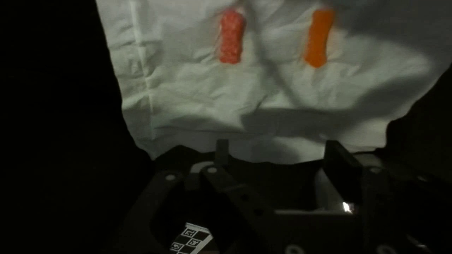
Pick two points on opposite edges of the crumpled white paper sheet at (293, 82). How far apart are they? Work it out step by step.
Actual size ≈ 20.8 cm
Edges: (118, 82), (436, 82)
Size in pixels = 436 − 118 = 318 px
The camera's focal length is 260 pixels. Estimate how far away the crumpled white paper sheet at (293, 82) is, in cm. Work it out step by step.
Depth = focal length × actual size ÷ size in pixels = 260 × 20.8 ÷ 318 = 17.0 cm
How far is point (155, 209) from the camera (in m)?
0.10
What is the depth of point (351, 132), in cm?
20.3
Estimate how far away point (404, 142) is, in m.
0.21
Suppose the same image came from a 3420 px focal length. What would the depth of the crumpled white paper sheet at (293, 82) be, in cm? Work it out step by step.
Depth = focal length × actual size ÷ size in pixels = 3420 × 20.8 ÷ 318 = 223.7 cm
